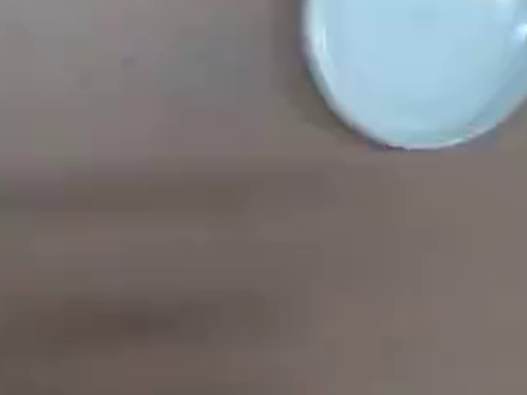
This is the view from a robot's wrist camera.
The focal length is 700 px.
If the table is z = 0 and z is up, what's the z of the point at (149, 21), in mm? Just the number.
0
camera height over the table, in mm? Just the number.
502
